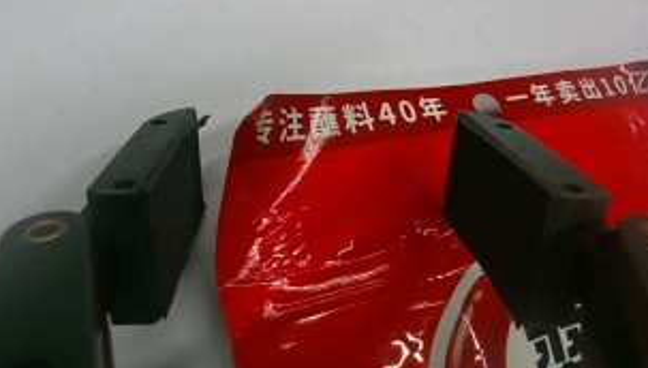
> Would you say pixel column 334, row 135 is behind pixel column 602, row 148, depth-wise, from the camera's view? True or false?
false
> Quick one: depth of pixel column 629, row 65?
5.8 inches
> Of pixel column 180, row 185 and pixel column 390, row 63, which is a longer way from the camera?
pixel column 390, row 63
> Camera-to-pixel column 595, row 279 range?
2.8 inches
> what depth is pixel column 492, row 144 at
3.3 inches
